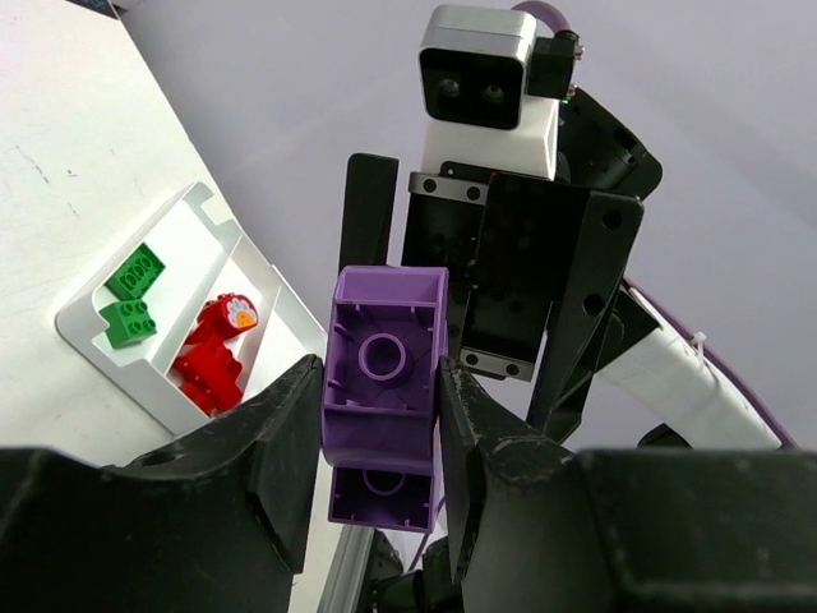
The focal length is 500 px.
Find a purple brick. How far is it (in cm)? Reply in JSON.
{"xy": [389, 328], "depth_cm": 14.8}
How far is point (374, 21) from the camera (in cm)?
64.8
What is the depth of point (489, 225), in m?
0.215
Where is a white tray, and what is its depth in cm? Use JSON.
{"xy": [208, 256], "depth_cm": 57.2}
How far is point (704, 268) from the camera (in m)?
0.673
